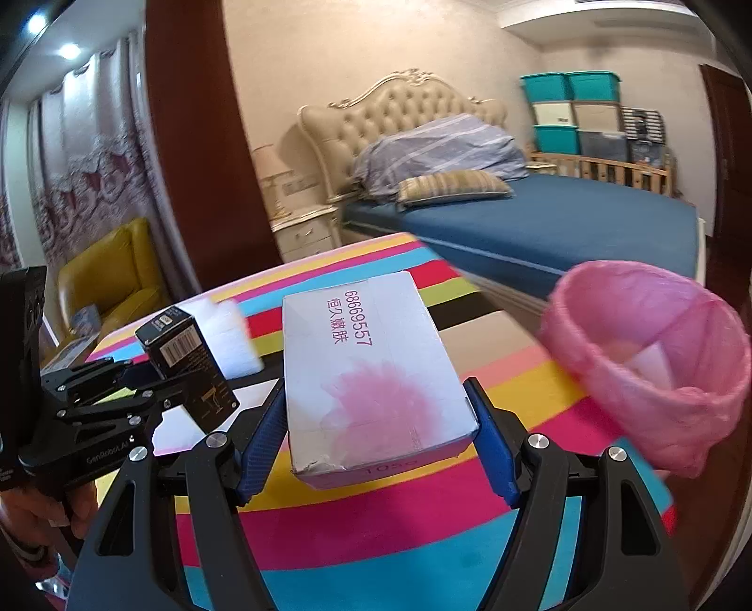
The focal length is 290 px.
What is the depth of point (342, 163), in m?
1.798
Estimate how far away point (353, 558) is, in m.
0.110
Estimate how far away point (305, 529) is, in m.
0.128
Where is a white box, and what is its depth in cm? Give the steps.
Location: (372, 371)
Opposite edges: (286, 397), (451, 362)
Size in the image = √((451 - 286)² + (397 - 362)²) = 169 px
Physical size ≈ 6.4 cm
Distance from the camera = focal length · physical size / size in the image = 290 · 6.4 / 169 = 11.0 cm
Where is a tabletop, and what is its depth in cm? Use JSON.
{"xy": [376, 517], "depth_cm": 13.1}
